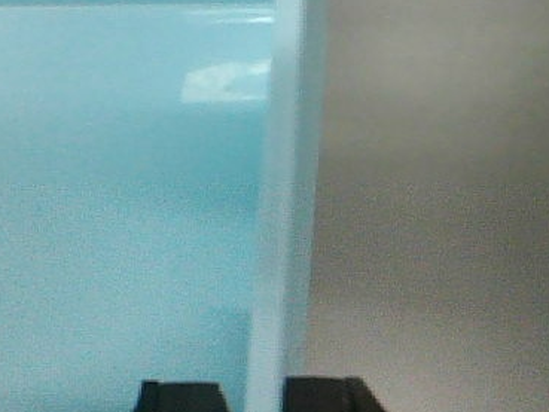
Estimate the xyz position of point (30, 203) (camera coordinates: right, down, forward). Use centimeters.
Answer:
(-6.9, -0.1, 20.7)

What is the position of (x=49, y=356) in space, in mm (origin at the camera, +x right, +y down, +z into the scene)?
(-62, 42, 202)

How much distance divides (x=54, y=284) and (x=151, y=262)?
2.8cm

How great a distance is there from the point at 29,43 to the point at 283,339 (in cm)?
14.3

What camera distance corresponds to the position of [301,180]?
0.466ft

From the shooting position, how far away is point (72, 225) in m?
0.206

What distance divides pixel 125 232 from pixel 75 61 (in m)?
0.052

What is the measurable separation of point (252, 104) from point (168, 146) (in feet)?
0.090

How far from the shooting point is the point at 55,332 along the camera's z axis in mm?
203

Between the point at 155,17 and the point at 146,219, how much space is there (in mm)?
59

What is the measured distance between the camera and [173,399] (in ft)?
0.353

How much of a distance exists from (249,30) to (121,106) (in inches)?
1.70

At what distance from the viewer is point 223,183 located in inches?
8.25

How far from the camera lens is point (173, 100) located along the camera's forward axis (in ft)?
0.696

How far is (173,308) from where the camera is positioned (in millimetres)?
205

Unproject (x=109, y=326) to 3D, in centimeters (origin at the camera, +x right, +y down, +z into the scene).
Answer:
(-4.6, 3.3, 20.3)

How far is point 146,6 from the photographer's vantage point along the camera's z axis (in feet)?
0.704

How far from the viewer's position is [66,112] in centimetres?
21.0
